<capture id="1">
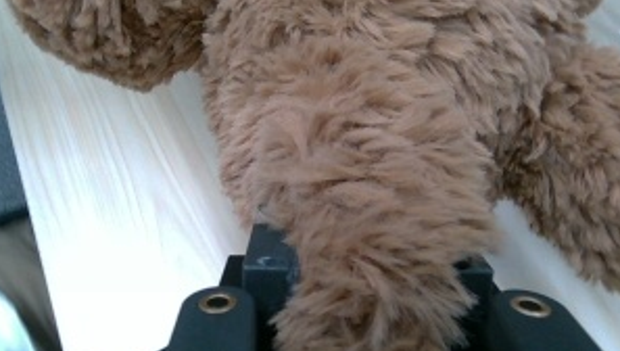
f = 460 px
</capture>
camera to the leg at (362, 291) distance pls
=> 7.0cm
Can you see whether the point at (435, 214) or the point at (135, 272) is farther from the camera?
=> the point at (135, 272)
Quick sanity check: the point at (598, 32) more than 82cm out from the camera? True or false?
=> false
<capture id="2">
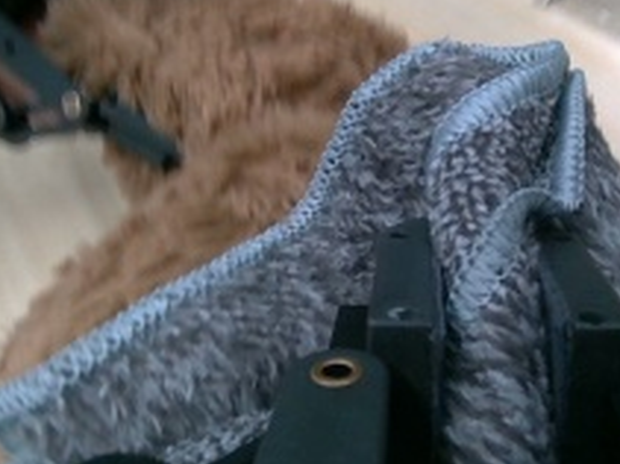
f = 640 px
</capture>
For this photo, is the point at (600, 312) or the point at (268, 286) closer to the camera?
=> the point at (600, 312)
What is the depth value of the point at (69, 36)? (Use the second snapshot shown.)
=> 20.9cm
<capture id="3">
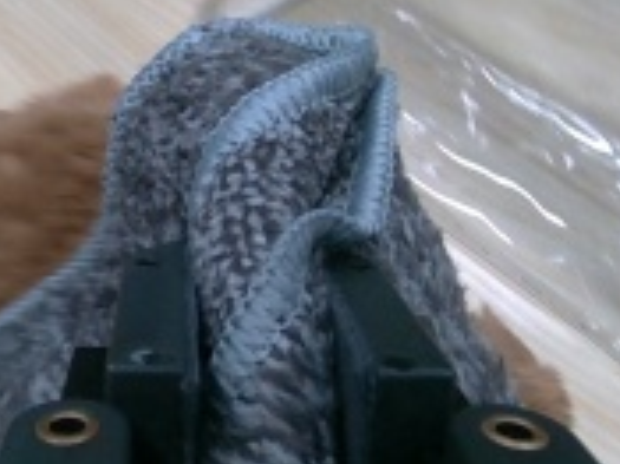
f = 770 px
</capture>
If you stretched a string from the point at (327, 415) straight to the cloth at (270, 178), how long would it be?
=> 3.2cm
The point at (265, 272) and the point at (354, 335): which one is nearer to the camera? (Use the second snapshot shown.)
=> the point at (354, 335)
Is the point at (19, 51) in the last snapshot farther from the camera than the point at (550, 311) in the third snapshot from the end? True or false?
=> true
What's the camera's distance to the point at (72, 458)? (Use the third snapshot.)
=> 6.0cm
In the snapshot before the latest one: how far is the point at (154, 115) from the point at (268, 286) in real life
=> 8.6cm
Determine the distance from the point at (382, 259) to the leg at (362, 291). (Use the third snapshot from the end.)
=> 0.6cm
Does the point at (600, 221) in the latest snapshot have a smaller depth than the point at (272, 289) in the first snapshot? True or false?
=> false
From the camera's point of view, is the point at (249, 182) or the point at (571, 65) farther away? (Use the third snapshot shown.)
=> the point at (571, 65)
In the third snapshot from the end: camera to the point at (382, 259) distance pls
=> 7.1cm
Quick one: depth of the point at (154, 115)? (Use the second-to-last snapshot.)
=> 19.4cm
